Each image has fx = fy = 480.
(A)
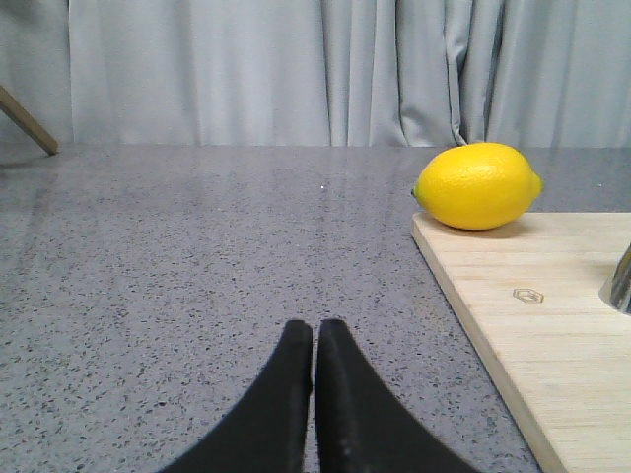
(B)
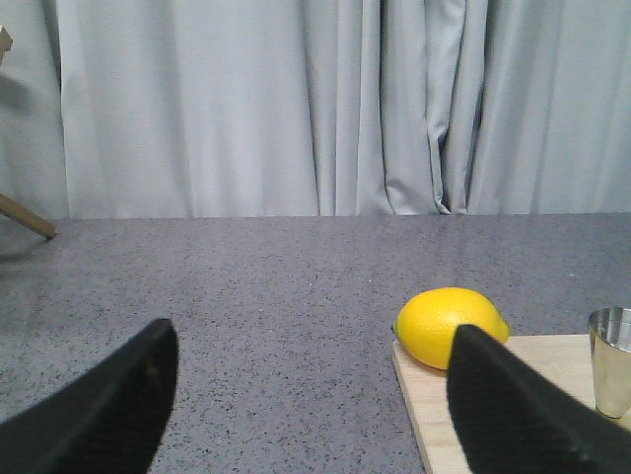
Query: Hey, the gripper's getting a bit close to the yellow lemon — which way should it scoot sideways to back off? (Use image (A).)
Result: left
